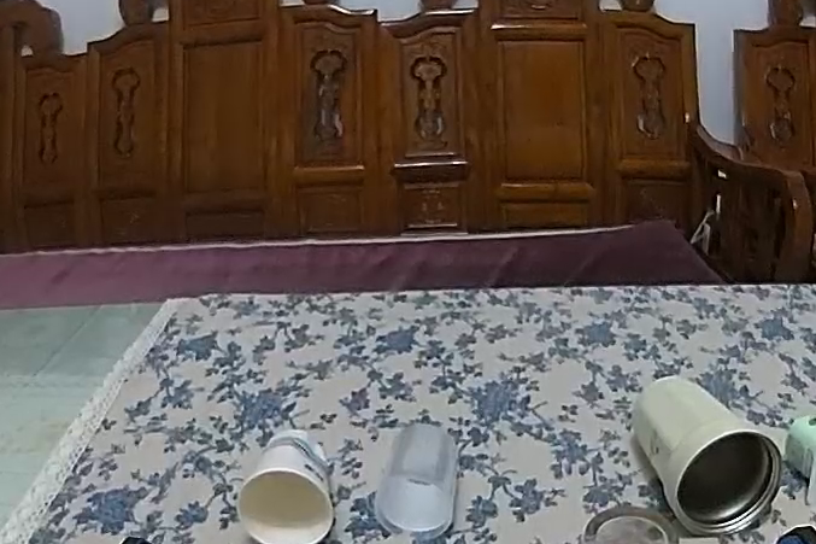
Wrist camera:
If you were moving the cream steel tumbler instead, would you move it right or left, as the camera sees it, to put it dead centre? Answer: left
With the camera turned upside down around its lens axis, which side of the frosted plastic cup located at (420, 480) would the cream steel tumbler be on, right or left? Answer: left
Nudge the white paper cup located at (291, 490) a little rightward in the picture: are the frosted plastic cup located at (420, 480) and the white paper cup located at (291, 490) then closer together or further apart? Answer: closer together
